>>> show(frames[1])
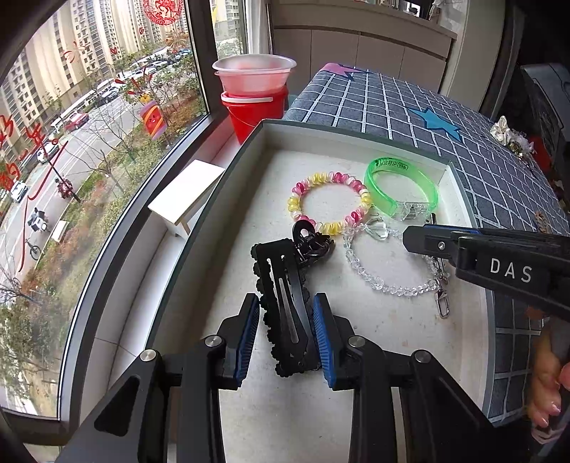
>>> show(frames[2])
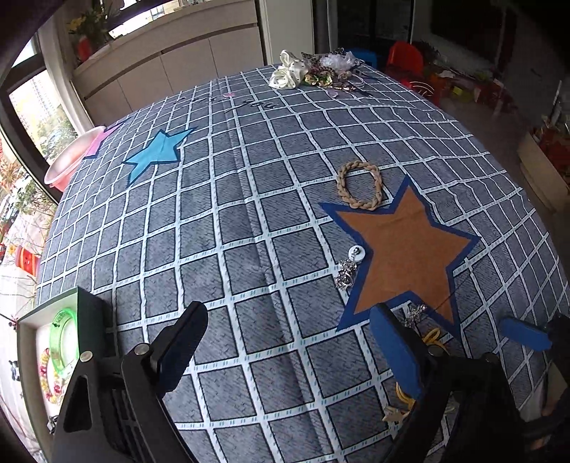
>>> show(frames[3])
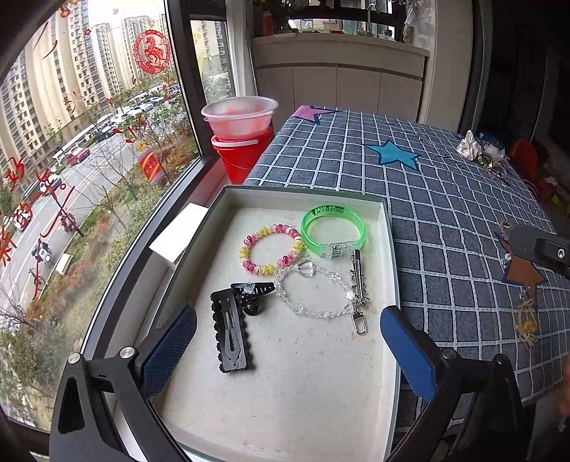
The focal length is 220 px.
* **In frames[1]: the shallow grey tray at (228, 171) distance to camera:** 16 centimeters.
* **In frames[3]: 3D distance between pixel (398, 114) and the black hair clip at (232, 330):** 158 centimeters.
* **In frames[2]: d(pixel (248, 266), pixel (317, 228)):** 6 centimeters.
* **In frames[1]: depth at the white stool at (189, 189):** 70 centimeters.
